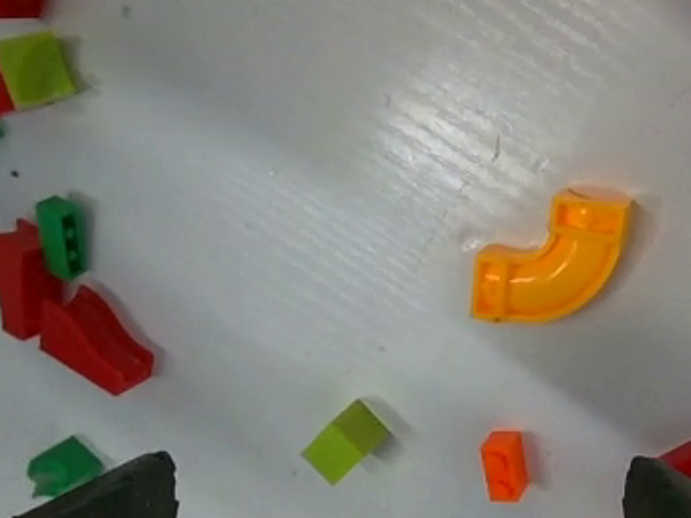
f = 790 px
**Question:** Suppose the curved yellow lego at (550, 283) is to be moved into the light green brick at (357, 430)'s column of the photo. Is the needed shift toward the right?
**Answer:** No

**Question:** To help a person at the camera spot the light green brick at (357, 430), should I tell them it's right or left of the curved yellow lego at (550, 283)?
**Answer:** Left

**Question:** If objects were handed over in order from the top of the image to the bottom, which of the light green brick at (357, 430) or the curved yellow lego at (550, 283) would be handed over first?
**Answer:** The curved yellow lego

